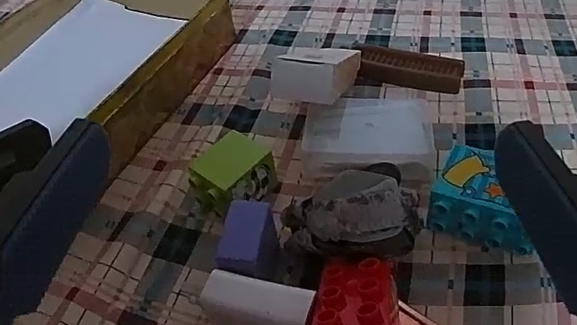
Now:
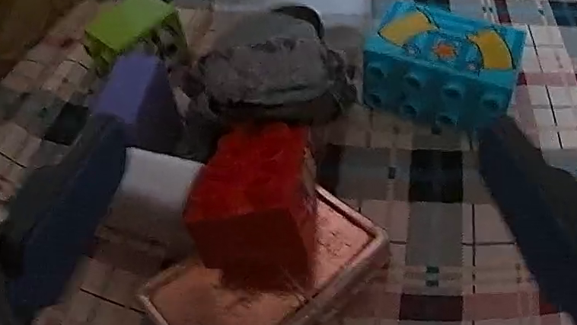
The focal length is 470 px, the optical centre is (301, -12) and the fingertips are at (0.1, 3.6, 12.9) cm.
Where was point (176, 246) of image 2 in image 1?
out of view
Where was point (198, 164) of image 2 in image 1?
[312, 292]
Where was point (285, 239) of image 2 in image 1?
out of view
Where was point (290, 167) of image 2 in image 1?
[384, 293]
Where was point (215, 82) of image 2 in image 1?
[317, 225]
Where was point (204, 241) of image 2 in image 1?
out of view
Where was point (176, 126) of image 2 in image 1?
[276, 251]
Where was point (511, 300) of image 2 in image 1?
out of view
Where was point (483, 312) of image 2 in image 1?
out of view
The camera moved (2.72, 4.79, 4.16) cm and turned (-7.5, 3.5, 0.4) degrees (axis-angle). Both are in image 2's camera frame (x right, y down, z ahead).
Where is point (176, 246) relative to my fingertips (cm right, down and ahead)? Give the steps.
In image 1: out of view, so can't triangulate
Depth by eye ≈ 13.8 cm
Right of the camera ≈ -4.2 cm
Down from the camera ≈ 8.7 cm
Offset = (right, down, depth) − fingertips = (-4.2, 8.7, 13.8) − (0.1, 3.6, 12.9) = (-4.3, 5.1, 0.9) cm
Would the fingertips close on that exact spot? no
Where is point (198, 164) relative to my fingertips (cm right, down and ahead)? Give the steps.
In image 1: (312, 292)
Lens distortion: too large to triangulate
Depth by eye ≈ 13.8 cm
Right of the camera ≈ -3.2 cm
Down from the camera ≈ 5.5 cm
Offset = (right, down, depth) − fingertips = (-3.2, 5.5, 13.8) − (0.1, 3.6, 12.9) = (-3.3, 1.9, 0.9) cm
Would the fingertips close on that exact spot? no
